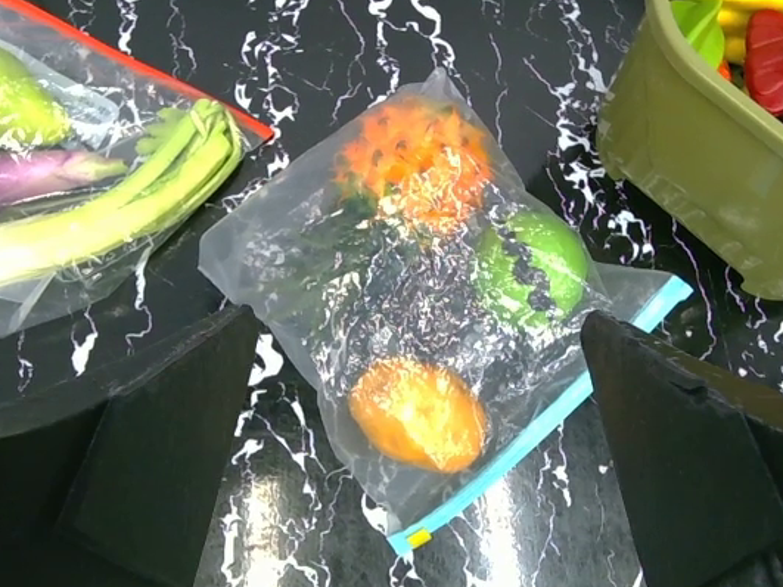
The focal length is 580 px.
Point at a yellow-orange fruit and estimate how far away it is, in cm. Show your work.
Pixel: (418, 413)
Edges: (348, 394), (486, 432)
Size in pixels = √((486 - 348)² + (432 - 394)²) = 143 px
Real size ≈ 9.1 cm
Distance from the camera = focal length × real size / size in pixels = 580 × 9.1 / 143 = 36.9 cm
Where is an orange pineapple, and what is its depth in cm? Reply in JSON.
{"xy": [413, 162], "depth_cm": 36.0}
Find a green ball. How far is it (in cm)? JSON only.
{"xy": [531, 270], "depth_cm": 36.5}
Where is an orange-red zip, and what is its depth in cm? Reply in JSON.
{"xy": [127, 62], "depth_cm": 46.0}
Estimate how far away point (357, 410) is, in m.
0.358
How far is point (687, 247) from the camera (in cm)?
47.0
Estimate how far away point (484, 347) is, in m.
0.367
